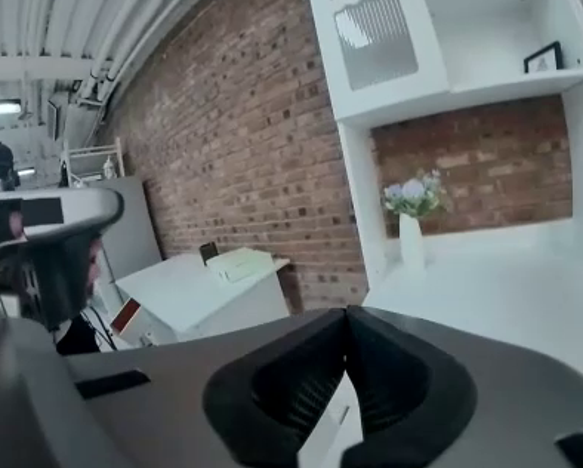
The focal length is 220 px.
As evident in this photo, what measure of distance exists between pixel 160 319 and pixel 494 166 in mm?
1380

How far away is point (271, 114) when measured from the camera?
3.277 feet

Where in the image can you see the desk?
(574, 310)

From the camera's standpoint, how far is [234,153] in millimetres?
1217

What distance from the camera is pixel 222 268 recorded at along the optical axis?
1068 mm

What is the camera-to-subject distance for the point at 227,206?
1.391m

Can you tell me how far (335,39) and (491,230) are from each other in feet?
2.563

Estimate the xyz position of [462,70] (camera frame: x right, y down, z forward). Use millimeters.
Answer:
(521, -515, 447)

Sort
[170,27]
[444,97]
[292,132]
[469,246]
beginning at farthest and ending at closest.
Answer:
[170,27]
[292,132]
[469,246]
[444,97]

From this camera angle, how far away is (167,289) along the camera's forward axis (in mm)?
1175

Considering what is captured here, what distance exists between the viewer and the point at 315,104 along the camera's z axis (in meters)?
0.852

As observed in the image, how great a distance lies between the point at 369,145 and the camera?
706 millimetres

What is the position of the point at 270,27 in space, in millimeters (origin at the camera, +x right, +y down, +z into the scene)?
(-169, -994, 843)

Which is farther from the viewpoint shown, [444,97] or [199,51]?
[199,51]

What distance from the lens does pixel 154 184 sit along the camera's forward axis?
1937mm

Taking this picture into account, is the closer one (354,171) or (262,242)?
(354,171)

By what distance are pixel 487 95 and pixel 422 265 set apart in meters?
0.555

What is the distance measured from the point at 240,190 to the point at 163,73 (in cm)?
125.9
